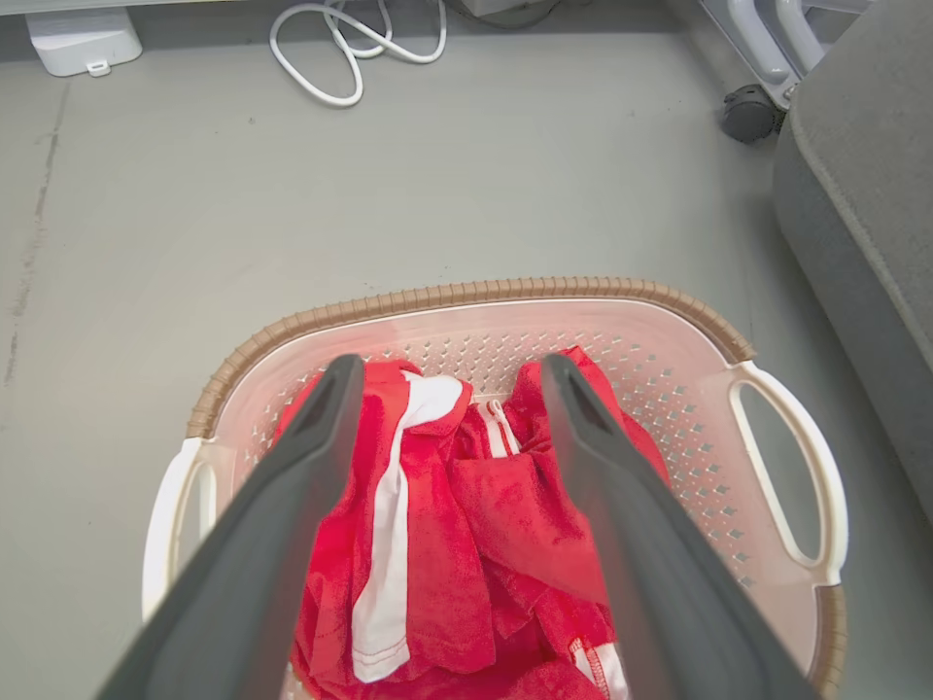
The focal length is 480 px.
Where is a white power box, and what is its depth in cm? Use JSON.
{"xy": [80, 38], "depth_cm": 43.6}
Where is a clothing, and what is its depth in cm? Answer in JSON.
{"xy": [517, 495], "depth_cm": 24.5}
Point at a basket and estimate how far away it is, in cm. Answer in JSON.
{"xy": [470, 291], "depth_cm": 25.0}
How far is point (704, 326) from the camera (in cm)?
26.8
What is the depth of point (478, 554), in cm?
25.5
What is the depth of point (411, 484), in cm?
25.3
